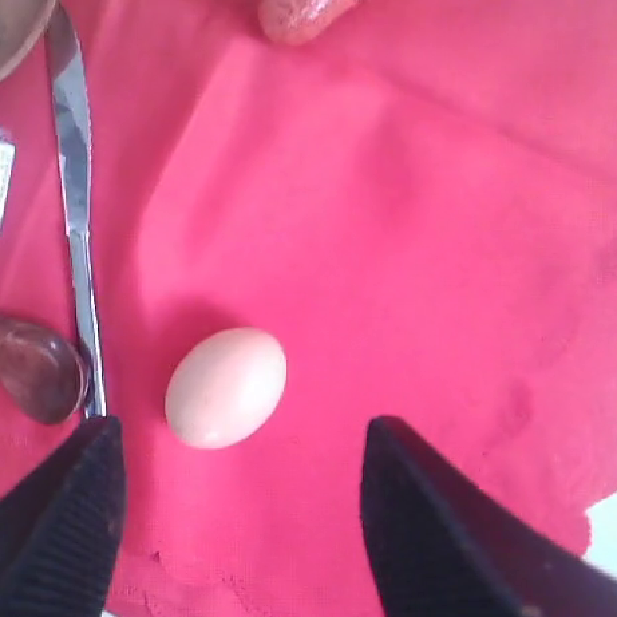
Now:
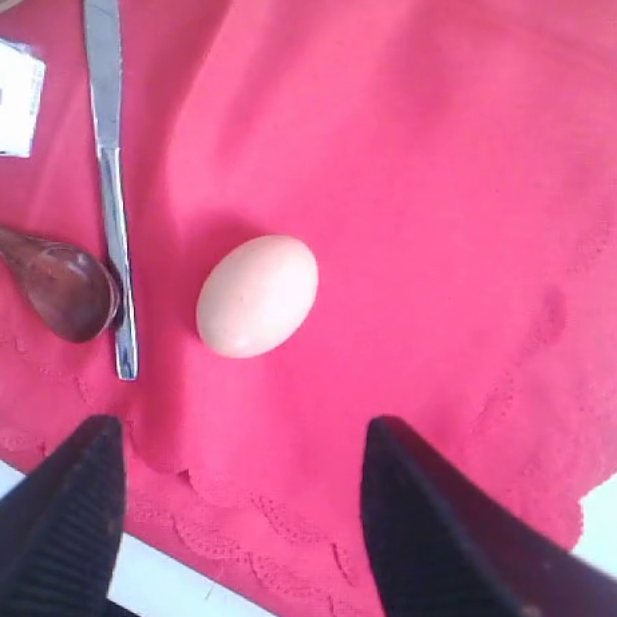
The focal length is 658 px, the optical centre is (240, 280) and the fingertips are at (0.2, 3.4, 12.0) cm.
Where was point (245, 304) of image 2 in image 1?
[214, 396]
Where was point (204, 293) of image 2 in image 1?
[173, 383]
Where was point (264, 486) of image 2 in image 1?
[235, 566]
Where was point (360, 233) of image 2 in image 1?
[330, 324]
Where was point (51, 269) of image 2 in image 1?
[21, 350]
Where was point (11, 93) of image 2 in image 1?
out of view
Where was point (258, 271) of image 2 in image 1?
[227, 364]
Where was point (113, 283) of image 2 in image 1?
[82, 365]
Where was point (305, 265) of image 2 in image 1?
[274, 359]
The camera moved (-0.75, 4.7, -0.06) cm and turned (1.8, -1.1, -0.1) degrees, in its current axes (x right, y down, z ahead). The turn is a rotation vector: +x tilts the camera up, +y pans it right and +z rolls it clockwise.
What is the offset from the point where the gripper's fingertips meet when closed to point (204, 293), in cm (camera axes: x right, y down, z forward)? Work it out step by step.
Match in image 1: (173, 383)
Lens distortion: small
Corrected for the turn = (173, 383) rotated by (-1.8, 1.1, 0.1) degrees = (185, 404)
Shift in y = 404 - 293 = 111 px
Pixels from centre = 404 - 280 = 124 px
Depth = (focal length × move down - pixels from centre × move ahead) / shift = (658 × 4.7 - 124 × (-0.06)) / 111 = (3092.6 - (-7.44)) / 111 = 3100.04 / 111 = 27.9 cm
Right of the camera = (x - centre x) × depth / focal length = (204 - 240) × 27.9 / 658 = -1.5 cm
Down from the camera = (y - centre y) × depth / focal length = (293 - 280) × 27.9 / 658 = 0.6 cm
From the fingertips = (right, down, depth) - fingertips = (-1.5, 0.6, 27.9) - (0.2, 3.4, 12.0) = (-1.7, -2.8, 15.9) cm
If I closed now, would that point be between the fingertips? no
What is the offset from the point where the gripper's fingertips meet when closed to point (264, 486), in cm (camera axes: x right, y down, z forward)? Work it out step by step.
Match in image 1: (235, 566)
Lens distortion: small
Corrected for the turn = (235, 566) rotated by (-1.8, 1.1, 0.1) degrees = (247, 591)
Shift in y = 591 - 486 = 105 px
Pixels from centre = 591 - 280 = 311 px
Depth = (focal length × move down - pixels from centre × move ahead) / shift = (658 × 4.7 - 311 × (-0.06)) / 105 = (3092.6 - (-18.66)) / 105 = 3111.26 / 105 = 29.6 cm
Right of the camera = (x - centre x) × depth / focal length = (264 - 240) × 29.6 / 658 = 1.1 cm
Down from the camera = (y - centre y) × depth / focal length = (486 - 280) × 29.6 / 658 = 9.3 cm
From the fingertips = (right, down, depth) - fingertips = (1.1, 9.3, 29.6) - (0.2, 3.4, 12.0) = (0.9, 5.9, 17.6) cm
If I closed now, would that point be between the fingertips? no
